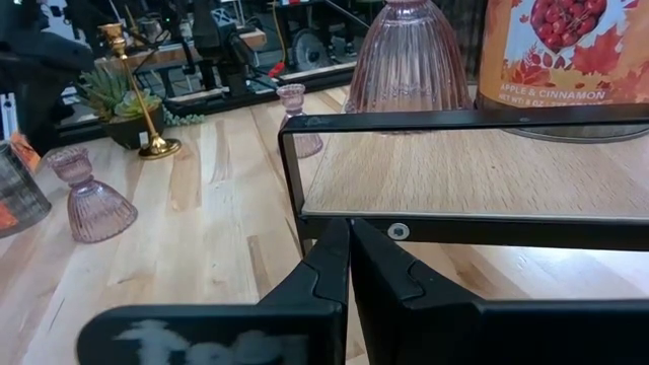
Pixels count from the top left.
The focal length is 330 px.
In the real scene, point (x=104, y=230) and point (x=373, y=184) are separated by 349 millimeters, point to point.
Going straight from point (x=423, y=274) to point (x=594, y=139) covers 117 millimeters.
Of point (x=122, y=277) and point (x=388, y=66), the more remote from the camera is point (x=122, y=277).
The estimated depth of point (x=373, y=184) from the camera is 128 millimeters.
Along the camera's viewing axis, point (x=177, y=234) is 352 millimeters out.
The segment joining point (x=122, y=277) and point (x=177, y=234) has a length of 65 millimeters.
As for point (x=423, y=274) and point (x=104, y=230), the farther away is point (x=104, y=230).
